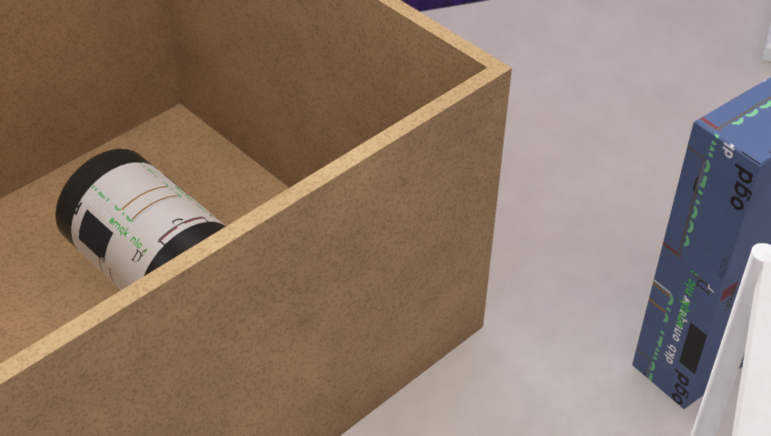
[INFO] farther from viewpoint pixel (x=695, y=262) vs pixel (x=267, y=61): pixel (x=267, y=61)
[INFO] farthest of pixel (x=319, y=238) and pixel (x=216, y=105): pixel (x=216, y=105)
[INFO] lens-to-pixel (x=563, y=109) distance: 764 mm
[INFO] depth of pixel (x=410, y=30): 543 mm
[INFO] pixel (x=318, y=160) camera depth: 663 mm
